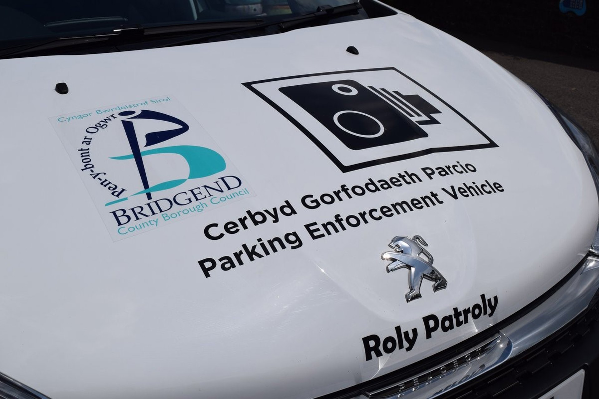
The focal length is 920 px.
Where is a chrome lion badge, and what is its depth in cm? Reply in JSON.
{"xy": [414, 264], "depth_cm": 144.1}
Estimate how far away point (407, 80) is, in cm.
192.8
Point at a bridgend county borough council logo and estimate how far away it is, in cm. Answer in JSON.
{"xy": [148, 164], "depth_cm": 154.8}
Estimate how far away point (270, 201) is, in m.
1.502
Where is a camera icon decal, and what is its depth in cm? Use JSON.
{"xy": [369, 116], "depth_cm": 175.6}
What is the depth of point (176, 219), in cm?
145.0
